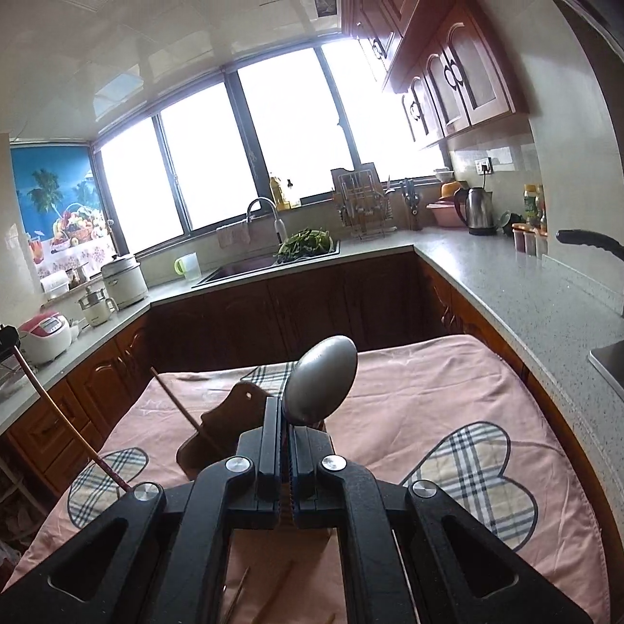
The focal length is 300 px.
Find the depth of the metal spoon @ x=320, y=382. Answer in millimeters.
98 millimeters.
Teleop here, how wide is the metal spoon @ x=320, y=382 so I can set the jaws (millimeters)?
22 millimeters.
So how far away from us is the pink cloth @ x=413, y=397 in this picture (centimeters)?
45.0 centimeters.
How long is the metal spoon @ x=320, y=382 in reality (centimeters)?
3.6 centimeters.
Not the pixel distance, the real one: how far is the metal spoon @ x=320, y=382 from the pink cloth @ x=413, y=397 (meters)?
0.421 meters.
